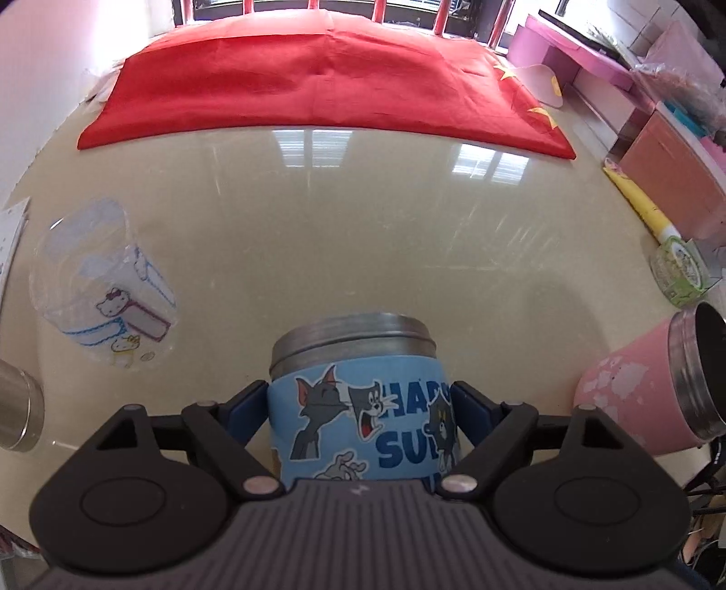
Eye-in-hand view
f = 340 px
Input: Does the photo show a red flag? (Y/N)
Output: Y
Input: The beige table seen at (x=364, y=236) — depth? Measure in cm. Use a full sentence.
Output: Relative to the camera, the beige table seen at (x=364, y=236) sits at a depth of 25.3 cm.
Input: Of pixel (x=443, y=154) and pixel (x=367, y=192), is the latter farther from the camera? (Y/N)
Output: N
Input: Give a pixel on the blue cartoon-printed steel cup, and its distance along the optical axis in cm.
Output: (x=364, y=409), 10.7 cm
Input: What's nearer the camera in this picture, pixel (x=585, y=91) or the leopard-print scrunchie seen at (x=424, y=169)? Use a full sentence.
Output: No leopard-print scrunchie in view, so I can't say.
